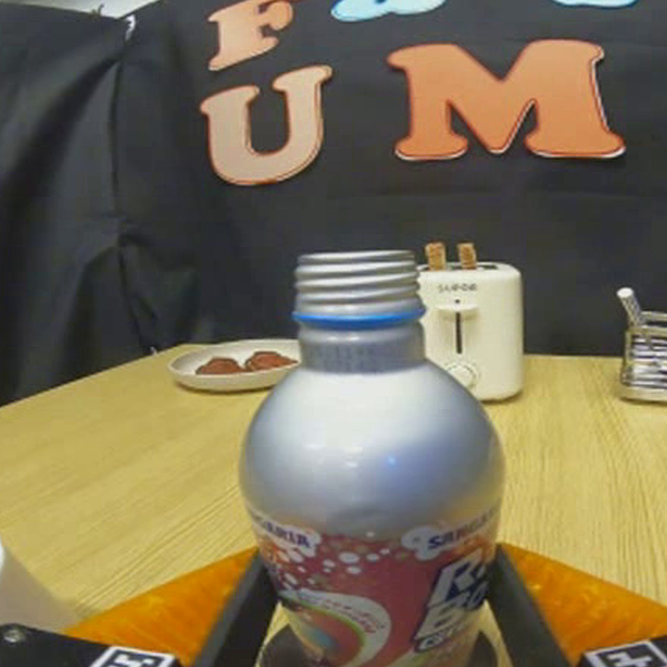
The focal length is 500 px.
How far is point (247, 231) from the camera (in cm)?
99.6
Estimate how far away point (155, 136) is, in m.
1.017
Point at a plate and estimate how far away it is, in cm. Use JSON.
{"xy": [250, 380], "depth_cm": 64.5}
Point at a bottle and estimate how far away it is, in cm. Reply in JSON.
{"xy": [369, 450], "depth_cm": 10.4}
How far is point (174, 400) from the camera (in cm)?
63.4
